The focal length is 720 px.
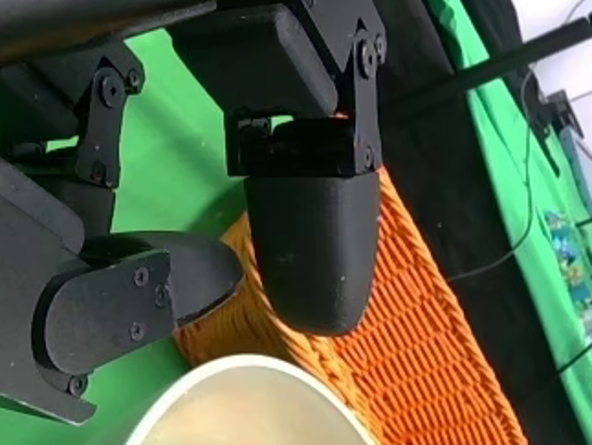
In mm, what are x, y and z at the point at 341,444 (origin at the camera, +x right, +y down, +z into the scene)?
(19, 90, 300)

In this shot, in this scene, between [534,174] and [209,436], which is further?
[534,174]

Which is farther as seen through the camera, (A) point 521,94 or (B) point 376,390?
(A) point 521,94

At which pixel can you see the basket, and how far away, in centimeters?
[449, 379], 48.6 centimeters

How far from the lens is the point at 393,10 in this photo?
790 millimetres

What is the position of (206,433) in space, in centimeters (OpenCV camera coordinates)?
(-3.6, 8.3, 28.9)

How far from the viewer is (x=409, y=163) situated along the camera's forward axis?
86.9 centimetres

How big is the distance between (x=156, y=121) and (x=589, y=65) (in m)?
1.60

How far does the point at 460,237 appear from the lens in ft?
2.93

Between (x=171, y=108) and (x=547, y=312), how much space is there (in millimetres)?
652

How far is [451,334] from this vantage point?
0.48 meters

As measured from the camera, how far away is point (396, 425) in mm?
490

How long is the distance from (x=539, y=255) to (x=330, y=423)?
673 millimetres

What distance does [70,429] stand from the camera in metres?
0.28

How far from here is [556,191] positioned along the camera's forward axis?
1090 mm

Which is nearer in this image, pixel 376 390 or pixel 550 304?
pixel 376 390

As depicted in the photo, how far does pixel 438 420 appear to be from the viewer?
49.2 cm

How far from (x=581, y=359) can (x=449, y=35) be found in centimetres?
45.3
